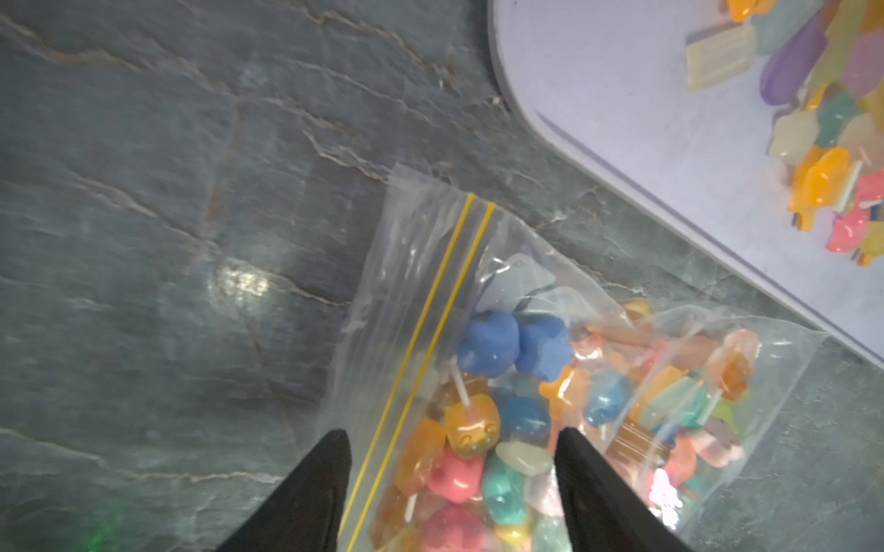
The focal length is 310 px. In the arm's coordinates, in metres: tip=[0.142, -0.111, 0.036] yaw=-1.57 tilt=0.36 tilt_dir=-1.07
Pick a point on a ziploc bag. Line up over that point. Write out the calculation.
Ziploc bag: pixel (456, 468)
Spot straight below the gripper: (423, 392)
Gap right in the image ~ 0.008 m
Gap up in the image ~ -0.022 m
Image right, in the arm's axes = (cos(yaw), sin(yaw)) = (cos(-1.57), sin(-1.57)) = (0.001, -1.000)
Image up, in the arm's axes = (-sin(yaw), cos(yaw)) = (1.000, 0.001)
Move = gap right * image right + gap up * image up = 0.008 * (0.001, -1.000) + (-0.022) * (1.000, 0.001) = (-0.022, -0.008) m
Target = tip + move = (0.142, -0.111) + (-0.022, -0.008) = (0.120, -0.119) m
Length of the move = sqrt((-0.022)**2 + (-0.008)**2) = 0.023 m
Already lined up (within 0.02 m)? 0.023 >= 0.02, so no
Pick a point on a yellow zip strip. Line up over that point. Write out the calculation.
Yellow zip strip: pixel (471, 196)
Spot straight below the gripper: (423, 392)
Gap right in the image ~ 0.017 m
Gap up in the image ~ 0.068 m
Image right, in the arm's axes = (cos(yaw), sin(yaw)) = (cos(-1.57), sin(-1.57)) = (0.001, -1.000)
Image up, in the arm's axes = (-sin(yaw), cos(yaw)) = (1.000, 0.001)
Move = gap right * image right + gap up * image up = 0.017 * (0.001, -1.000) + 0.068 * (1.000, 0.001) = (0.068, -0.017) m
Target = tip + move = (0.142, -0.111) + (0.068, -0.017) = (0.210, -0.128) m
Length of the move = sqrt(0.068**2 + (-0.017)**2) = 0.070 m
Already lined up (within 0.02 m)? 0.070 >= 0.02, so no
